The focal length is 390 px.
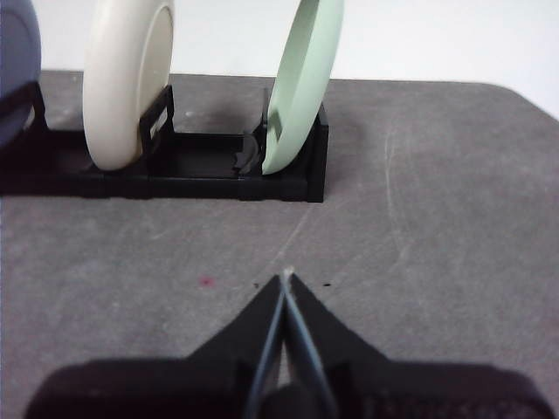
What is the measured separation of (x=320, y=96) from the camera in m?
0.31

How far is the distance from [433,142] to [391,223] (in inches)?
8.06

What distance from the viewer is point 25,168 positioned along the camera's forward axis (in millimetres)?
414

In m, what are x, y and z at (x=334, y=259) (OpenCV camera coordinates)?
(0.039, 0.042, 0.322)

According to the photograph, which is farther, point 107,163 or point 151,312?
point 107,163

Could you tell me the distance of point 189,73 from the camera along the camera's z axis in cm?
72.2

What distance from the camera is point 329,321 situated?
0.10 metres

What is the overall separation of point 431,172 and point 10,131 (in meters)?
0.45

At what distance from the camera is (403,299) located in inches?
11.35

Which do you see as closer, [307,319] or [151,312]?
[307,319]

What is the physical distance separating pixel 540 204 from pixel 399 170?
142 millimetres

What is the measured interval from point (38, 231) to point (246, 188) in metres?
0.18

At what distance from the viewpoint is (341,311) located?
27.7 cm

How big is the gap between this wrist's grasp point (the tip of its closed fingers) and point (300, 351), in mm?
41

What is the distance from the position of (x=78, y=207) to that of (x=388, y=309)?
11.48 inches

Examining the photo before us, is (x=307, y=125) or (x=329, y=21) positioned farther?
(x=307, y=125)

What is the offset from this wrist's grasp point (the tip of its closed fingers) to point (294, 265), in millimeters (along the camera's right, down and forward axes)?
(7, 20, 181)

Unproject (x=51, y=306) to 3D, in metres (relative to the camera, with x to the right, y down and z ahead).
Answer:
(-0.162, 0.068, 0.273)

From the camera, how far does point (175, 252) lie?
32.4 cm

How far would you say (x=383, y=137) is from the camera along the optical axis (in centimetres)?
52.7

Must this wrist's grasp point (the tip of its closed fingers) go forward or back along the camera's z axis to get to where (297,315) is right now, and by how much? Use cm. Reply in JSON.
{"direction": "back", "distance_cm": 3.5}

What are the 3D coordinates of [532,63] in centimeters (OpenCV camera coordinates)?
(44.9, -26.5, 72.2)

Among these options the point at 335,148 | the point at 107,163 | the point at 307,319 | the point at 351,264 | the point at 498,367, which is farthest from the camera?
the point at 335,148

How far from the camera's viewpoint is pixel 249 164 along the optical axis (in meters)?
0.40

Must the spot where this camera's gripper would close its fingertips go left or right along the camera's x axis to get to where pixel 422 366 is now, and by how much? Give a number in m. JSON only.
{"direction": "right", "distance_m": 0.020}

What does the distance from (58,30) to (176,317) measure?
24.86 inches

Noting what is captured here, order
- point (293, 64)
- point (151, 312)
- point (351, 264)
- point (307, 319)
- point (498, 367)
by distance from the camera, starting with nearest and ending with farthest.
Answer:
point (307, 319)
point (498, 367)
point (151, 312)
point (351, 264)
point (293, 64)
